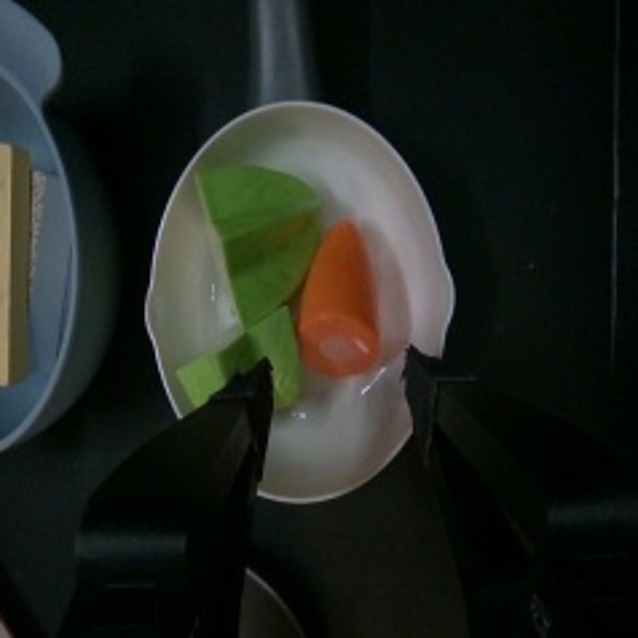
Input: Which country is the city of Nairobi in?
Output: Kenya
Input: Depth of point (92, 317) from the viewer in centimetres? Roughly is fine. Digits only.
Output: 16
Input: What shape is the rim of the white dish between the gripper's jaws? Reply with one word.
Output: Oval
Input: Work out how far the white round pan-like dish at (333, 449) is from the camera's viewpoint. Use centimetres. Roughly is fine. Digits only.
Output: 18
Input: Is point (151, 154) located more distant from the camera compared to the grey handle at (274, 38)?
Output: yes
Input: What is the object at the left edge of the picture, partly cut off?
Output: A blue container
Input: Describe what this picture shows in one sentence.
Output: A gripper with two black jaws is positioned over a white pan-like dish holding an orange carrot-like piece and some green pieces, with part of a blue container at the left.
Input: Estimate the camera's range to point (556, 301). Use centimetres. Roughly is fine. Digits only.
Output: 17
